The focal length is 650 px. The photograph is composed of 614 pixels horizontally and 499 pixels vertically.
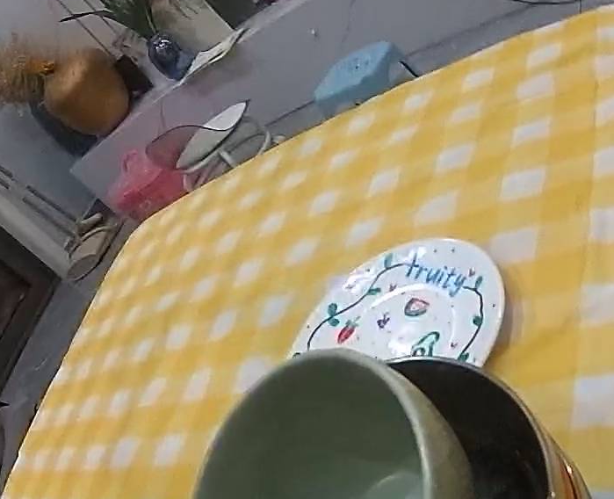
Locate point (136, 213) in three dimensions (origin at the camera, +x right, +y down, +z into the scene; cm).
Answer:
(-60.4, -14.5, 228.7)

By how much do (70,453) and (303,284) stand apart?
0.29m

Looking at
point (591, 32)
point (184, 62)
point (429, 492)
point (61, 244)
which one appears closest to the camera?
point (429, 492)

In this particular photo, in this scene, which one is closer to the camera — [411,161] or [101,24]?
[411,161]

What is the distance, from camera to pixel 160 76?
7.943 feet

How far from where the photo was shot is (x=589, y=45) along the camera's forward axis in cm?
46.6

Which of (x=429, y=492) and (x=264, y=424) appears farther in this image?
(x=264, y=424)

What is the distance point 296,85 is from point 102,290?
134.9 cm

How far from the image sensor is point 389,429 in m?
0.17

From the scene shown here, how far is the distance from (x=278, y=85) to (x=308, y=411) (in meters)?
1.97

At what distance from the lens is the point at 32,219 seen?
2.67 metres

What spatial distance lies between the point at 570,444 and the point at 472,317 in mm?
98

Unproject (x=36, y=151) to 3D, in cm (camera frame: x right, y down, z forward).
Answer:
(-117.4, -46.4, 267.1)

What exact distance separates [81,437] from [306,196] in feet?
1.00

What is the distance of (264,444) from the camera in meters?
0.18

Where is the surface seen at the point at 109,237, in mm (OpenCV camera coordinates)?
(-785, -72, 2542)

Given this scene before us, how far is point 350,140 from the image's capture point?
612mm

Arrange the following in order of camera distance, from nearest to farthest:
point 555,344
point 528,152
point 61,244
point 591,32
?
1. point 555,344
2. point 528,152
3. point 591,32
4. point 61,244

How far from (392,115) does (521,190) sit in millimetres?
227

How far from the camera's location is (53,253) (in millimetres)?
2713

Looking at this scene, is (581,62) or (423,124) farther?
(423,124)

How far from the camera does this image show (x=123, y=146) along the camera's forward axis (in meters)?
2.50

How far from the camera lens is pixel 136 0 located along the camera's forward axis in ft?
7.12
